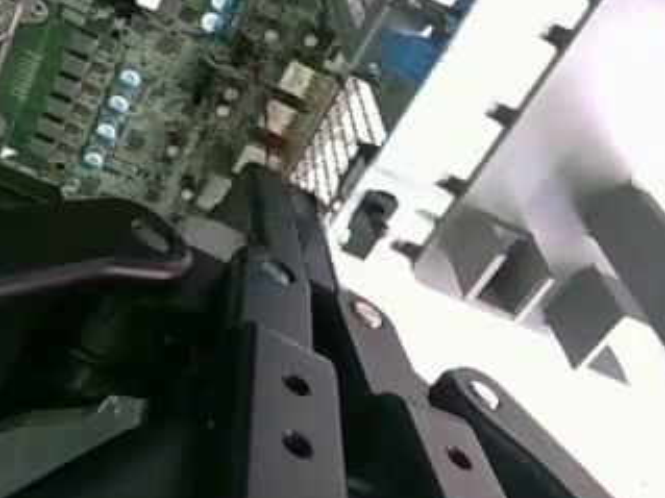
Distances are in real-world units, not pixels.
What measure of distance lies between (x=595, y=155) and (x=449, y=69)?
0.221 metres

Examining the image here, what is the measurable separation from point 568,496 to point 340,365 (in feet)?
0.110

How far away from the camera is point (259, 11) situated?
32.9cm

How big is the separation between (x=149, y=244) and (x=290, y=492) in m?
0.046

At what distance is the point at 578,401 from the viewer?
18.88 inches

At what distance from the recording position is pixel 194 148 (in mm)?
355

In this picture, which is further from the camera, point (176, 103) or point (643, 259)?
point (643, 259)

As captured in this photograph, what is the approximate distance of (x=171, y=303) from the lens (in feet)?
0.367

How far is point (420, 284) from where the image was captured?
428 mm

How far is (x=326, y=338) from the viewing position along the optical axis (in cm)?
12.6

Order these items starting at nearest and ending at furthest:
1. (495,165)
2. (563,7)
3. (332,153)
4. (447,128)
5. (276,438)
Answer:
(276,438), (447,128), (332,153), (563,7), (495,165)

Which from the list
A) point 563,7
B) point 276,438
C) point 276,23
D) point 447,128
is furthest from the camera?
point 563,7

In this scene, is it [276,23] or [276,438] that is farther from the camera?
[276,23]

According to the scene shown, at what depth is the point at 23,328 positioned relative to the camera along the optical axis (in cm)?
9.6

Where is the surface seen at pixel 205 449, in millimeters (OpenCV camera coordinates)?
(-14, 22, 89)

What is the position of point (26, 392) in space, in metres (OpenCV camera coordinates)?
(-0.040, 0.019, 0.103)

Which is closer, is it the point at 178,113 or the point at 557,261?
the point at 178,113

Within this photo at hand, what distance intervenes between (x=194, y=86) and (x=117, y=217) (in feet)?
0.769

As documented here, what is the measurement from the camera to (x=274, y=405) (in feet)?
0.292

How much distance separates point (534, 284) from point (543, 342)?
81 millimetres

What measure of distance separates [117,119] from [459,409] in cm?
26.2

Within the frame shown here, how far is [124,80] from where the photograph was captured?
0.330m

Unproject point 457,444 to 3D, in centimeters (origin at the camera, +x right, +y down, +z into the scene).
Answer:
(1.5, 2.3, 10.1)
